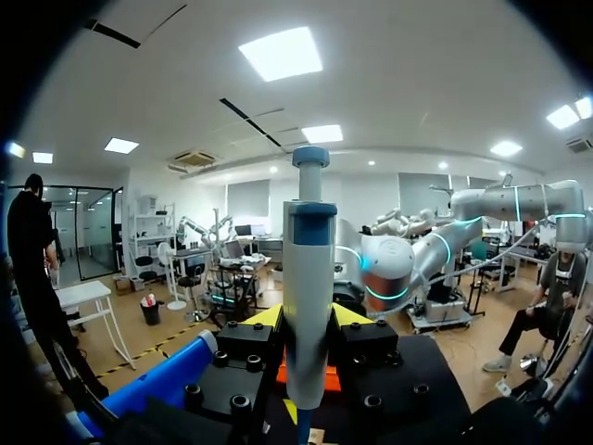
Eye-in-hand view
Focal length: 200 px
1. Can you tell how much farther the camera is from the spot at [339, 81] than from the grey-and-blue pipette near [308, 279]? Answer in a sentence.
It's 1.45 m farther away.
2. Can you tell how much farther the camera is from the spot at [361, 137] than from the spot at [346, 288]? Answer in a sentence.
It's 2.71 m farther away.
3. Can you tell how much farther the camera is from the spot at [405, 152] than from the spot at [443, 106]? Answer in a sentence.
It's 1.62 m farther away.
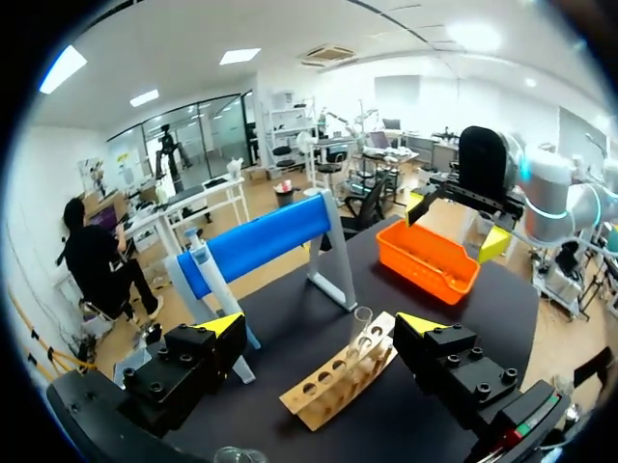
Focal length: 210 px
4. Can you tell how much farther the camera is from the spot at [264, 296] than from the spot at [338, 324]? Answer in a sentence.
It's 0.09 m farther away.
5. Can you tell how much farther the camera is from the spot at [193, 210] than from the pipette near [218, 282]? Answer in a sentence.
It's 2.43 m farther away.
6. Can you tell how much farther the camera is from the spot at [401, 91] than from the spot at [318, 305]? Answer in a sentence.
It's 3.74 m farther away.
